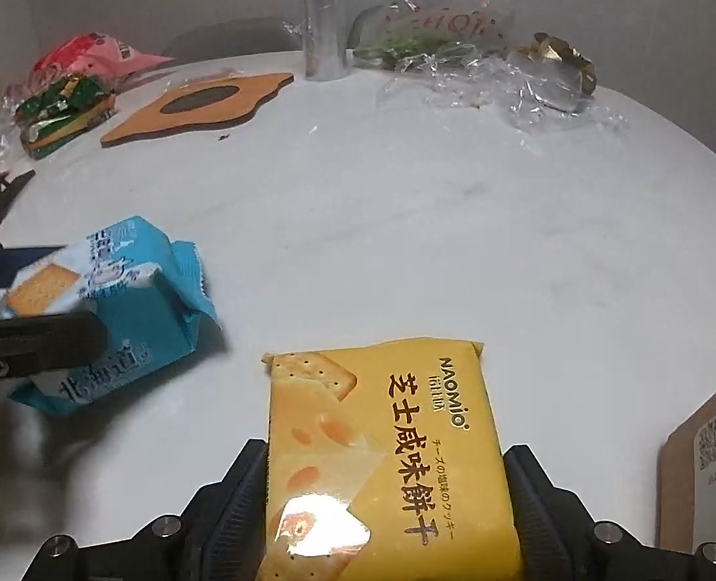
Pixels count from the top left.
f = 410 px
Camera distance of the spot at (x=442, y=151)?
28.6 centimeters

How far apart, point to point, are the spot at (x=261, y=76) and the spot at (x=491, y=125)?
30.4 centimeters

Which one is more in the foreground, the spot at (x=454, y=225) or the spot at (x=491, y=125)?
The spot at (x=454, y=225)

